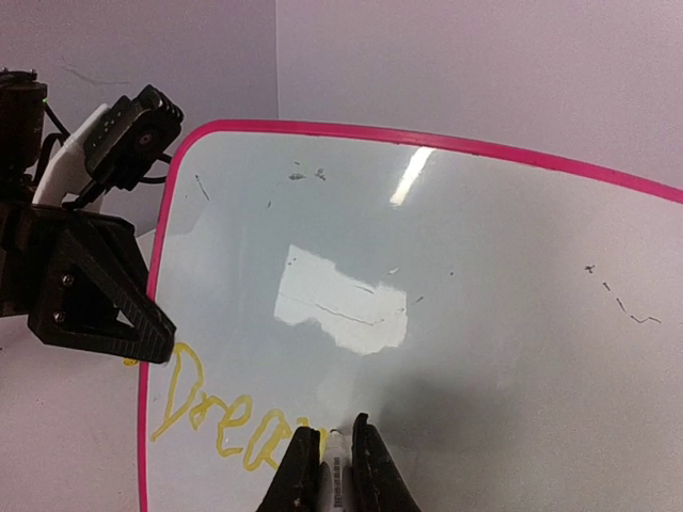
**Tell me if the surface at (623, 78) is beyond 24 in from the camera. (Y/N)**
N

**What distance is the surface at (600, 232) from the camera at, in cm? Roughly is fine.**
That's 12 cm.

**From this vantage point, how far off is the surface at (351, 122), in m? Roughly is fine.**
It's about 0.66 m away.

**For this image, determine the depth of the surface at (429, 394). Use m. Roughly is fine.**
It's about 0.13 m away.

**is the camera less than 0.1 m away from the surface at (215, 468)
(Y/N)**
N

